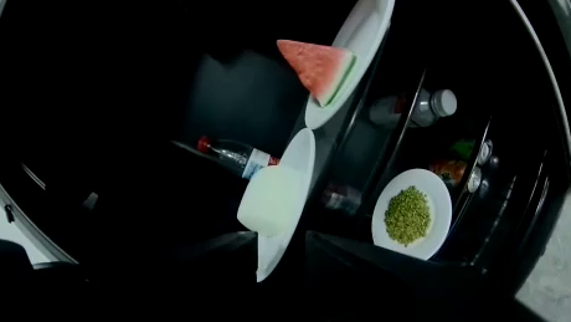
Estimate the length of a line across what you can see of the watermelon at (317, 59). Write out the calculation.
Real size ≈ 4.2 cm
Endpoints: (296, 75), (335, 47)
Size in pixels = √((335 − 296)² + (75 − 47)²) = 48 px
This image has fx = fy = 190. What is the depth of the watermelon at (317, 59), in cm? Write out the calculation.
Distance = focal length × real size / size in pixels = 190 × 4.2 / 48 = 16.6 cm
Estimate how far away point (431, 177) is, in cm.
23.1
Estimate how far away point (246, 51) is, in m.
0.36
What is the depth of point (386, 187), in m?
0.32
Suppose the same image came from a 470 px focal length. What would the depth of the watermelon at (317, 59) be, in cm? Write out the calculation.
Distance = focal length × real size / size in pixels = 470 × 4.2 / 48 = 41.1 cm
